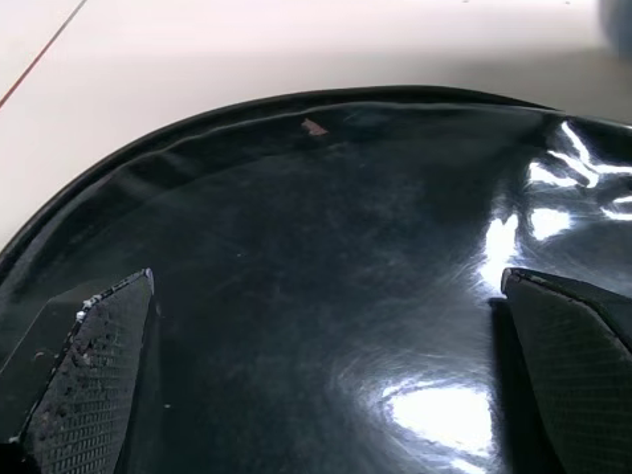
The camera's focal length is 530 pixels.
Say the depth of the spot at pixel (477, 1). [inches]
8.8

Say the depth of the spot at pixel (372, 220). [inches]
4.9

Say the depth of the spot at pixel (489, 359). [inches]
3.9

Say the depth of the spot at pixel (631, 444). [inches]
2.6

Say the depth of the spot at pixel (29, 69). [inches]
7.4

Say the depth of the spot at pixel (272, 249). [inches]
4.6

How far away does the spot at pixel (241, 460) sit from the point where this was shot in inches?
3.4

